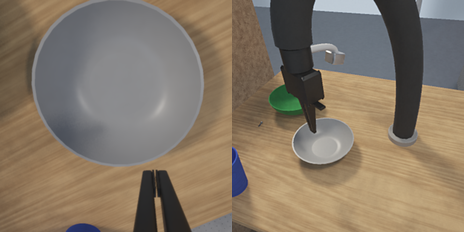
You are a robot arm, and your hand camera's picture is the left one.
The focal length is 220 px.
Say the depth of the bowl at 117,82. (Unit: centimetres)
roughly 26.0 cm
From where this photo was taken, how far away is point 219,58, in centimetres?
roughly 24.5 cm
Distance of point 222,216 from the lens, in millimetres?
roughly 599 mm
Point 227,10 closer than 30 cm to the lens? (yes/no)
yes
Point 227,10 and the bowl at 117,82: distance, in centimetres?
roughly 14.8 cm
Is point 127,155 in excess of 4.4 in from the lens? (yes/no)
yes
